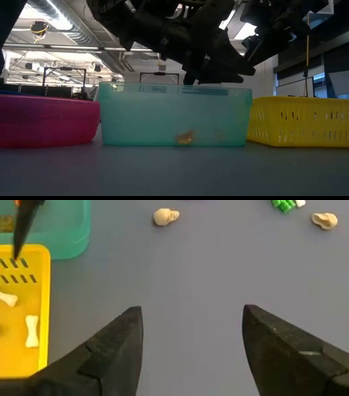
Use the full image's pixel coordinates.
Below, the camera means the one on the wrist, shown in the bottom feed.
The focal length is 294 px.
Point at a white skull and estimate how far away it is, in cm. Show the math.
Location: (165, 216)
Endpoints: (153, 217), (178, 217)
Span in pixels = 178 − 153 = 25 px
True span ≈ 2.4 cm
Depth = focal length × true span / span in pixels = 294 × 2.4 / 25 = 28.2 cm
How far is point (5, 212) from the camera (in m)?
0.260
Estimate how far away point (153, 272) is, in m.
0.263
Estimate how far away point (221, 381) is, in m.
0.242
